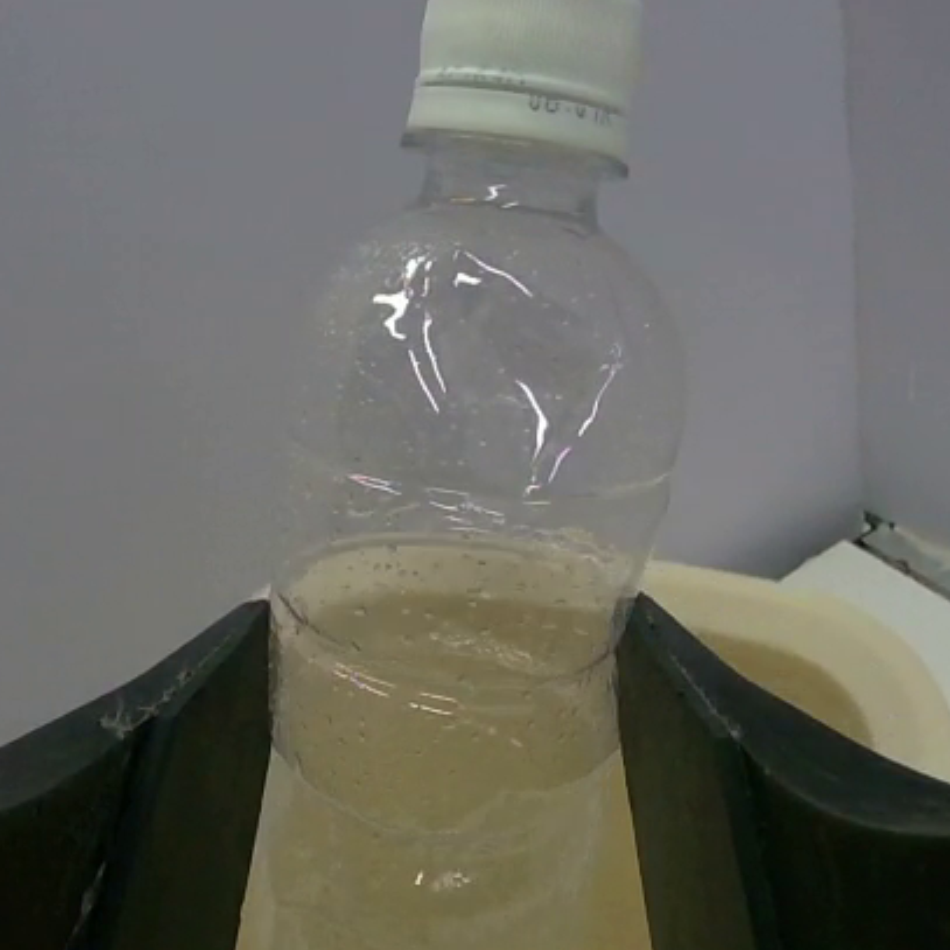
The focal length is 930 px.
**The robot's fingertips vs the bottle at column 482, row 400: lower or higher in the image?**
Lower.

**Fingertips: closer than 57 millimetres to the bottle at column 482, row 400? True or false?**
True.

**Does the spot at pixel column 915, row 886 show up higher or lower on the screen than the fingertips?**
Lower.

